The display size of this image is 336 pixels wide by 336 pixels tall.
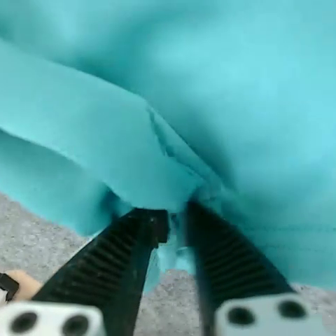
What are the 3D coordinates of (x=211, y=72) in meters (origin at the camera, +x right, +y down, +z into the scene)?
(0.015, -0.032, 0.107)

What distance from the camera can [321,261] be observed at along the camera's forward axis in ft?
0.448

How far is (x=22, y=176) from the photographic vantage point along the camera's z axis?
0.136 m

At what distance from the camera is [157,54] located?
108 mm

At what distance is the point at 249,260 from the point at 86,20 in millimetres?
92

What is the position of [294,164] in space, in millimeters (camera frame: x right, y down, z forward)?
(47, -1, 118)

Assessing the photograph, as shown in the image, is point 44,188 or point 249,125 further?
point 44,188

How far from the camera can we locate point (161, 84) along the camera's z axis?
0.374ft

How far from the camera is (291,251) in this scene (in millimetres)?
139

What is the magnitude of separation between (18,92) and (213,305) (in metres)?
0.094

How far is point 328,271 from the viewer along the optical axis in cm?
13.7

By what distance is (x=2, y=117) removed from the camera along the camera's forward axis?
0.381 feet

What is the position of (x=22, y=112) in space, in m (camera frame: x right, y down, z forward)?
(-0.051, -0.020, 0.115)

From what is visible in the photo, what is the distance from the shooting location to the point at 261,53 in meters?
0.100

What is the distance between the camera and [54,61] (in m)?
0.117

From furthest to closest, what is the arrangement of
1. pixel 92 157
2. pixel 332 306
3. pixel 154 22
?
pixel 332 306
pixel 92 157
pixel 154 22

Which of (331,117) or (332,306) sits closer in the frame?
(331,117)

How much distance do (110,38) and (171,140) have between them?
0.139 ft

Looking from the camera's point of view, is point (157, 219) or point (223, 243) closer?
point (223, 243)

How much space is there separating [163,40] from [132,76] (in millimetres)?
18

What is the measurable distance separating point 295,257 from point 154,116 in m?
0.087

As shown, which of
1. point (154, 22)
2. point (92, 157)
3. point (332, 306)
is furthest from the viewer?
point (332, 306)

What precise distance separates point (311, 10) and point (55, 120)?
9.0cm
